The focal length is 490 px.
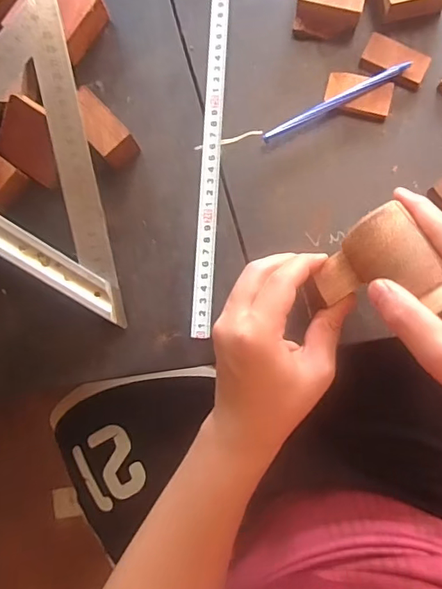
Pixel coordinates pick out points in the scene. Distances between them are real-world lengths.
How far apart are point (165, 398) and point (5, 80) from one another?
478 millimetres

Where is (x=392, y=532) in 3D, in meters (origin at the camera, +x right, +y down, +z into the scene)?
(0.149, 0.203, 0.421)

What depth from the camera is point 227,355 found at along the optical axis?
0.317 metres

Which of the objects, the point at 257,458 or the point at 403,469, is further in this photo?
the point at 403,469

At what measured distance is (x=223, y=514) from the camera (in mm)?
344

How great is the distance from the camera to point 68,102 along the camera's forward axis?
38.0 cm

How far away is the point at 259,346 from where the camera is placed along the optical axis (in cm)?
30.5

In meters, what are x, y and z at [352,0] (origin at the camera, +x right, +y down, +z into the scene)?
(0.109, -0.242, 0.385)

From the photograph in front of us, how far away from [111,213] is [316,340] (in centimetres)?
20.1

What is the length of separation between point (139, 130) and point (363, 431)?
0.358m

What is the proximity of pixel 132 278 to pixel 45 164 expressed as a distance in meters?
0.112

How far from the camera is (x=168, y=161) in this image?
0.412 m

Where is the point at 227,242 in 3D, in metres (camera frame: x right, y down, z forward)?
(0.007, -0.044, 0.404)

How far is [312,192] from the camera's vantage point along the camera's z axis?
401mm

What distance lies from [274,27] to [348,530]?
440 mm

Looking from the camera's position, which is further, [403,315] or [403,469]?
[403,469]

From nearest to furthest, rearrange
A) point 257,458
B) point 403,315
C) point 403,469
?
point 403,315, point 257,458, point 403,469

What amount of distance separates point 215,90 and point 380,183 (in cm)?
16.1

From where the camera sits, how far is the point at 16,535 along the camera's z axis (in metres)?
1.272

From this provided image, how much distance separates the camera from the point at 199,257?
40.3 cm

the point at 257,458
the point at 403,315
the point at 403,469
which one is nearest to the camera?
the point at 403,315

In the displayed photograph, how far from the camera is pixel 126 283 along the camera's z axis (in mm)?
407
